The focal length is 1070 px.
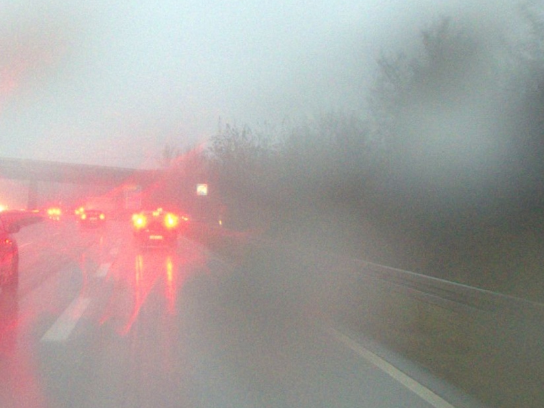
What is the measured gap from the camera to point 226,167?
2512 inches

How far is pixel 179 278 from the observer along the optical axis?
63442 mm

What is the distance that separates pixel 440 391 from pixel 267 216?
179 feet

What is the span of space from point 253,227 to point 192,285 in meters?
4.93

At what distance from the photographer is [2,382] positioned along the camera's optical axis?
14.3 metres

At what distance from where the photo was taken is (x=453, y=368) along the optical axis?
10.5m

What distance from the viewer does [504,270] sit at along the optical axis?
30.7 m

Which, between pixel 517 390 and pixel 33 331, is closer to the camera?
pixel 517 390

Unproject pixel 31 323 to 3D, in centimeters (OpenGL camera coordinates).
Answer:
(-327, -155, -1430)

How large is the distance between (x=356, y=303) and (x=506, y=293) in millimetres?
13460

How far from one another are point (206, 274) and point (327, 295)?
45236 millimetres

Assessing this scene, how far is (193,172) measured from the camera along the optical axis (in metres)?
63.8

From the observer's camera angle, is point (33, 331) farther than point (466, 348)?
Yes

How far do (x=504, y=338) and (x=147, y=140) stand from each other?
52.1 meters

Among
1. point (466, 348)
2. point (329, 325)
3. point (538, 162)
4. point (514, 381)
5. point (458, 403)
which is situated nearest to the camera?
point (458, 403)

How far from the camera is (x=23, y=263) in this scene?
1449 cm

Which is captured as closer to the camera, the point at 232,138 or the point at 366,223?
the point at 366,223

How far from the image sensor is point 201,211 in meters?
63.7

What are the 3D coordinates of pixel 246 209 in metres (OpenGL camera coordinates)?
(-1.55, -0.32, -63.79)

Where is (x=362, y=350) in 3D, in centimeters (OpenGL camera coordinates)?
(101, -156, -1205)

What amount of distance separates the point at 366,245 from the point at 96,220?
24.2 metres

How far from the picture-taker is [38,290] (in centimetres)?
1448

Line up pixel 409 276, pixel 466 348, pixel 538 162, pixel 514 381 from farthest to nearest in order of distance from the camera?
1. pixel 409 276
2. pixel 538 162
3. pixel 466 348
4. pixel 514 381
